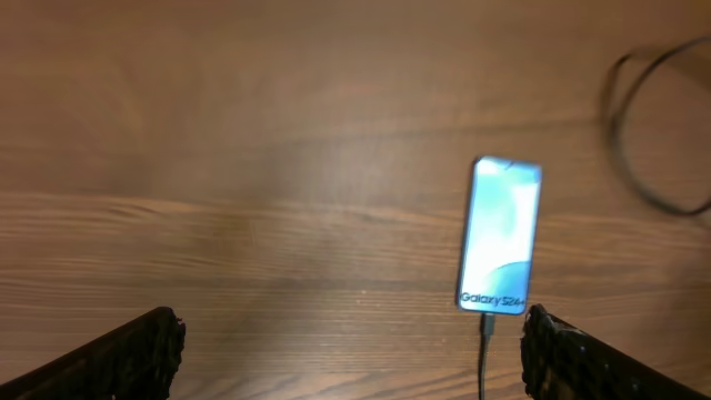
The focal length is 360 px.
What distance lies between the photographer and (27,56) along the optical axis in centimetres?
30.9

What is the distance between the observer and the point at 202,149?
33.2 cm

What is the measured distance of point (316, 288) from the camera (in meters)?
0.347

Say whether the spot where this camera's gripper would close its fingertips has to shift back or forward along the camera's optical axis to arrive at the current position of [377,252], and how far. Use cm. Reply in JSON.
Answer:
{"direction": "forward", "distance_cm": 26.3}

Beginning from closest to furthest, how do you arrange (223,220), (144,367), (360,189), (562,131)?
(144,367) → (223,220) → (360,189) → (562,131)

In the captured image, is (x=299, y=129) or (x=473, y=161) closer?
(x=299, y=129)

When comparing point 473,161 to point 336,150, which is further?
point 473,161

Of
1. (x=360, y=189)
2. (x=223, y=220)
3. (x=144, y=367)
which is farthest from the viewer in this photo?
(x=360, y=189)

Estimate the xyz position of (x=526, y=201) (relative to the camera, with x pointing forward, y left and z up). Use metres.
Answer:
(0.380, -0.179, -0.001)

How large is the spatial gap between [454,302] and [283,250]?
0.182 metres

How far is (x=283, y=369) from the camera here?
340mm

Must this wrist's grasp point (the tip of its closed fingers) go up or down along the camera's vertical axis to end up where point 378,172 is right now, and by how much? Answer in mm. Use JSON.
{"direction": "up", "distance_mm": 62}

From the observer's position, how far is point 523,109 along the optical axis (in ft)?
1.282

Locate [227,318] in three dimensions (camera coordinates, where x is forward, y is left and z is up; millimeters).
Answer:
(332, 119, -108)

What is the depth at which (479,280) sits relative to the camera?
0.371m

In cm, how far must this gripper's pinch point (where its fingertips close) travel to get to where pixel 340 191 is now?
26.2

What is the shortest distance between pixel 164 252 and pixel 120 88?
0.153 m

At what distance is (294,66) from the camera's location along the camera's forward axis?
0.349 meters

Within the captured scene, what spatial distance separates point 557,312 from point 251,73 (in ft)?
1.327

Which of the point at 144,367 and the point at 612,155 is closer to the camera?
the point at 144,367

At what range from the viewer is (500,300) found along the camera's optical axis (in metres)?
0.372

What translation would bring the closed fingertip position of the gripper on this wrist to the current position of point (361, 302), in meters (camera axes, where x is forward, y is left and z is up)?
(0.259, -0.006, -0.066)

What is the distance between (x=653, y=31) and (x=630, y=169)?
0.169 m

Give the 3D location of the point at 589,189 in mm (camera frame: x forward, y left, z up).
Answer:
(403, -262, 13)

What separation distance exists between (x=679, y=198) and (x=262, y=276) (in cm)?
48.5

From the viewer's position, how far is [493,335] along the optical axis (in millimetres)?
378

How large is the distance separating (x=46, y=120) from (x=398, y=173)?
1.046 feet
